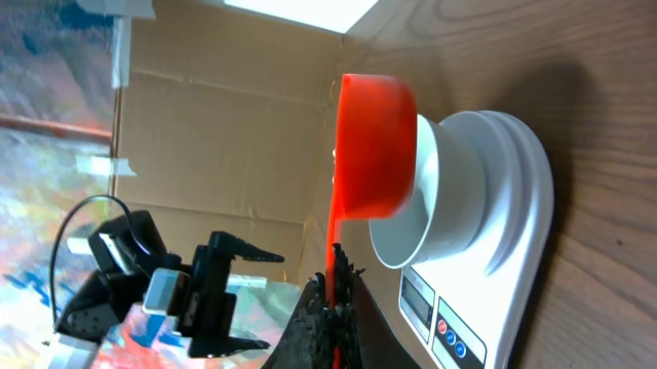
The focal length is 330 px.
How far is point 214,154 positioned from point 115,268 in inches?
25.33

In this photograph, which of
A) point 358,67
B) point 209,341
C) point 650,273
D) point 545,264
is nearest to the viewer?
point 650,273

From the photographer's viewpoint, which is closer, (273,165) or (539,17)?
(539,17)

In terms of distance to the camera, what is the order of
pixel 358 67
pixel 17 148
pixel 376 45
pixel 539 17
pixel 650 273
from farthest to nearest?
1. pixel 17 148
2. pixel 358 67
3. pixel 376 45
4. pixel 539 17
5. pixel 650 273

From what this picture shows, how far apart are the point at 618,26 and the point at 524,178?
0.103 m

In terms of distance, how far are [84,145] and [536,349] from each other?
114.1 centimetres

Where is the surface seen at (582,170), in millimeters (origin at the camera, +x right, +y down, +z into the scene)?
(158, -7, 203)

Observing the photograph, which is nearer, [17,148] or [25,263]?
[17,148]

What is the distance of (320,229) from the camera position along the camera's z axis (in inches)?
35.10

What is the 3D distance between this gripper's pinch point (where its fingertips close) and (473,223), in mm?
162

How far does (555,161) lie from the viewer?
0.728 feet

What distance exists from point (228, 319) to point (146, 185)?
0.753m

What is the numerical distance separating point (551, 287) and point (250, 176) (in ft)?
3.009

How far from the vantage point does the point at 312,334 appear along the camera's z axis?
0.067 m

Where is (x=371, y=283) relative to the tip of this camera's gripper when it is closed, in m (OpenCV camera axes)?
(0.070, 0.117, 0.408)

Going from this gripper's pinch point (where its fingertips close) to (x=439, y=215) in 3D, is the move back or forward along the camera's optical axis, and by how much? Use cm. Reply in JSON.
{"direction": "forward", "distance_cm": 11.2}

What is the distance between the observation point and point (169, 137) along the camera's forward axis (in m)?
0.985

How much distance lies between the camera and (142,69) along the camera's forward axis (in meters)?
0.939

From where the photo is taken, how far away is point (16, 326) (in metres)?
1.049

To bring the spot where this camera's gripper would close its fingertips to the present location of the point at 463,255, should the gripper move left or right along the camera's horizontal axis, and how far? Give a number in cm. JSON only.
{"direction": "right", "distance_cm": 10.1}

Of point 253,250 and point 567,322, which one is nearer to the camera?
point 567,322

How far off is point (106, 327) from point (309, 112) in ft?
2.517

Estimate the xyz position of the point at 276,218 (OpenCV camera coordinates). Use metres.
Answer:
(-0.158, 0.118, 1.090)

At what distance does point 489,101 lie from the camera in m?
0.298

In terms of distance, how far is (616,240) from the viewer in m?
0.179

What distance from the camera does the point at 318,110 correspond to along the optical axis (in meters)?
1.029

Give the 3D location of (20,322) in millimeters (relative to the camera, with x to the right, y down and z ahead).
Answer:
(-966, 443, 1048)
